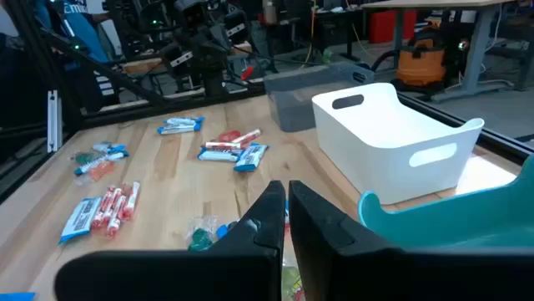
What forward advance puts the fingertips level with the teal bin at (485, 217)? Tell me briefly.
Around 11.4 cm forward.

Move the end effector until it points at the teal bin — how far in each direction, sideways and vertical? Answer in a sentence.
Slide 19.1 cm right and 9.0 cm down.

